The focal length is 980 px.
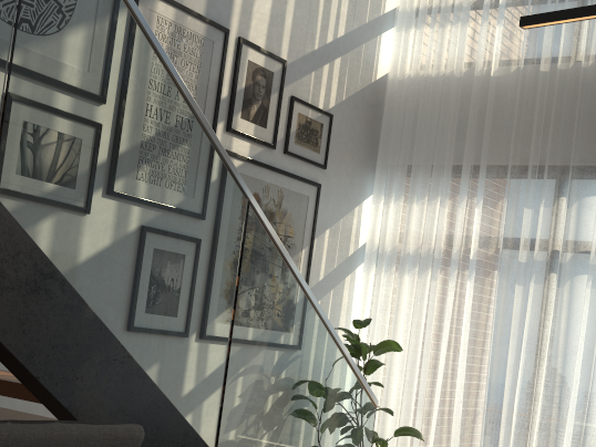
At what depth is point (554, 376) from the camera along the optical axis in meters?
5.28

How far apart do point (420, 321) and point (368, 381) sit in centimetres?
51

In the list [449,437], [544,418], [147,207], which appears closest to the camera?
[147,207]

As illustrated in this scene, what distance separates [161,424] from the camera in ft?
10.3

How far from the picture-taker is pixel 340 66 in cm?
600

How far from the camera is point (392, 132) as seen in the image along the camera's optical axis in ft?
20.2

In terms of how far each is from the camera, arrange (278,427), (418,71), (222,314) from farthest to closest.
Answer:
1. (418,71)
2. (278,427)
3. (222,314)

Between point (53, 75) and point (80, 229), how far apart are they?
1.44 ft

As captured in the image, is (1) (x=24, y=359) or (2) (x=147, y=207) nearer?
(1) (x=24, y=359)

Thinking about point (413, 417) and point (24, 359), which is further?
point (413, 417)

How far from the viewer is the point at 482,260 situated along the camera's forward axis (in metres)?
5.67

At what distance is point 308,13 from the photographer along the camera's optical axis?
572 centimetres

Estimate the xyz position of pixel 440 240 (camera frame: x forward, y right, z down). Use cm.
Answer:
(582, 85, 10)

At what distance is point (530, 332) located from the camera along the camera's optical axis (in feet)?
17.8

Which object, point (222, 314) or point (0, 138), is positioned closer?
point (0, 138)

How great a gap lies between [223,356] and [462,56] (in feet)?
10.4

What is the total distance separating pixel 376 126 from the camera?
250 inches

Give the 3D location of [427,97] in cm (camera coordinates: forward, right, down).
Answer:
(611, 80, -77)

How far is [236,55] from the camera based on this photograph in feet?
17.1

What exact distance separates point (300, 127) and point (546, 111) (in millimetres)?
1446

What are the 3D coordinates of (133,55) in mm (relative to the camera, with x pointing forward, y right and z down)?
(3069, -496, -506)

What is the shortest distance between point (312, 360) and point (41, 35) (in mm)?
1689

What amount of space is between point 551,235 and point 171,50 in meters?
2.32
